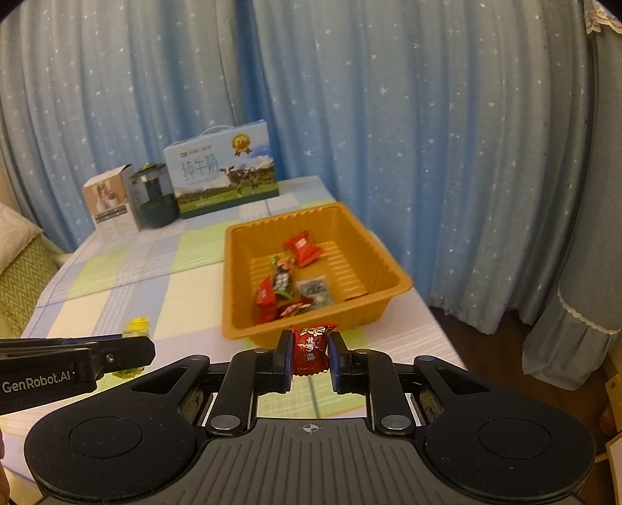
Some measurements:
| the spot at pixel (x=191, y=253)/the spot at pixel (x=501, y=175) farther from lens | the spot at pixel (x=501, y=175) |
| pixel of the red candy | (x=311, y=348) |
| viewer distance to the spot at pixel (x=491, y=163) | 0.83 m |
